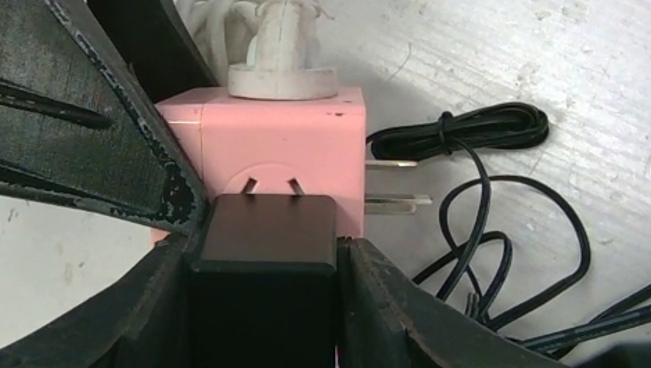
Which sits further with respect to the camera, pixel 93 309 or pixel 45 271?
pixel 45 271

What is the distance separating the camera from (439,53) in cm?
24.9

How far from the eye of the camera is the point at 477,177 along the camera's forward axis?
0.780 ft

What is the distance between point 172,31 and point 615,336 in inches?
7.38

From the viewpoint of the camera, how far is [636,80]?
0.218 m

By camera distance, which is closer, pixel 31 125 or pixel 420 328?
pixel 420 328

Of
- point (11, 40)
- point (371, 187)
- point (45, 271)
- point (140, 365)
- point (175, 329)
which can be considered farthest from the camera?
point (45, 271)

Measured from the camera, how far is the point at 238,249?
12.3 centimetres

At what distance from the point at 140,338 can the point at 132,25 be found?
15.6cm

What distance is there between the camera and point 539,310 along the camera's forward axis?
0.739 feet

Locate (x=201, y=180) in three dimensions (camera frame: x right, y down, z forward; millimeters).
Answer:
(-33, -1, 156)

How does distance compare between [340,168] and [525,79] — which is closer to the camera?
[340,168]

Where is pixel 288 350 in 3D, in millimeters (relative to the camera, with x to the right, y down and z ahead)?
(-8, 33, 120)

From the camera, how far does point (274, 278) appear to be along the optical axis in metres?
0.116

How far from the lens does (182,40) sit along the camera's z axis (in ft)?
0.691

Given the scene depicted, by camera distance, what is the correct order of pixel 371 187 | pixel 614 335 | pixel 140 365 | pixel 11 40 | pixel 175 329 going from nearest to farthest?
1. pixel 140 365
2. pixel 175 329
3. pixel 11 40
4. pixel 614 335
5. pixel 371 187

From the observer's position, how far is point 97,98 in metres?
0.147

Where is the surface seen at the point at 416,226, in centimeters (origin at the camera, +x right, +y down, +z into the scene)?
(3.6, 1.7, 24.7)

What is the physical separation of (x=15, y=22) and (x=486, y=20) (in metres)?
0.174

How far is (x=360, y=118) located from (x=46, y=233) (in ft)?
0.838

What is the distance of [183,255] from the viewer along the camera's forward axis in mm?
122

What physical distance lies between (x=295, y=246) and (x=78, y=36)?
0.073 m

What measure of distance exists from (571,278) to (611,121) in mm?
58
